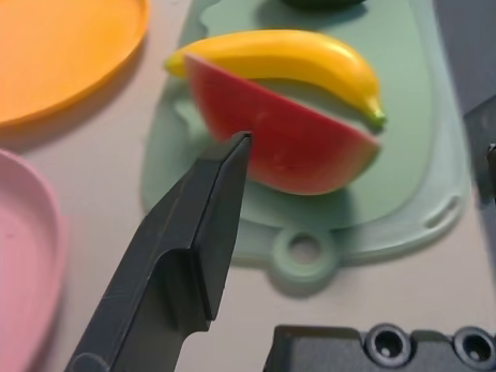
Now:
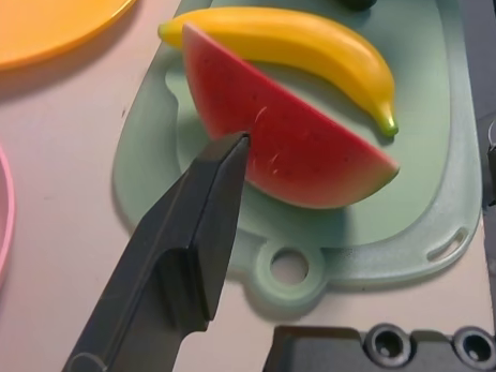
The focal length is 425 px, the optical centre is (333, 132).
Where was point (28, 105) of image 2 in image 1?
[61, 146]
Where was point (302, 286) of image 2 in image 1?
[317, 265]
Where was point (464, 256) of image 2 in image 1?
[459, 222]
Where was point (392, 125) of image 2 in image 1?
[380, 116]
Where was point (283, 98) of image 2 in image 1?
[275, 102]
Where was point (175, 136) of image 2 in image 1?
[190, 153]
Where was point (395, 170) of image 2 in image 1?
[382, 150]
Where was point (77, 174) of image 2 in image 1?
[111, 197]
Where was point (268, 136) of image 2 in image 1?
[268, 137]
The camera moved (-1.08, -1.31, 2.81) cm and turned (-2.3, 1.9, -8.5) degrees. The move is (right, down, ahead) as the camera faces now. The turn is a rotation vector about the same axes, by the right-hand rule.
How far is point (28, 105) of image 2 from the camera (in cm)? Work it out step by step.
Same point in image 1: (61, 146)
Lens distortion: small
Corrected for the turn = (61, 146) rotated by (2.3, -1.9, 8.5) degrees = (43, 87)
Parallax in y = 87 − 105 = -18 px
Pixels from centre = 87 − 132 = -45 px
Depth = (focal length × move down − pixels from centre × move ahead) / parallax = (425 × (-1.31) − (-45) × 2.81) / (-18) = (-556.75 − (-126.45)) / (-18) = -430.3 / (-18) = 23.9 cm
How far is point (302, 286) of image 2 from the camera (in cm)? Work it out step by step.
Same point in image 1: (317, 265)
Lens distortion: small
Corrected for the turn = (317, 265) rotated by (2.3, -1.9, 8.5) degrees = (285, 242)
Parallax in y = 242 − 286 = -44 px
Pixels from centre = 242 − 132 = 110 px
Depth = (focal length × move down − pixels from centre × move ahead) / parallax = (425 × (-1.31) − 110 × 2.81) / (-44) = (-556.75 − 309.1) / (-44) = -865.85 / (-44) = 19.7 cm
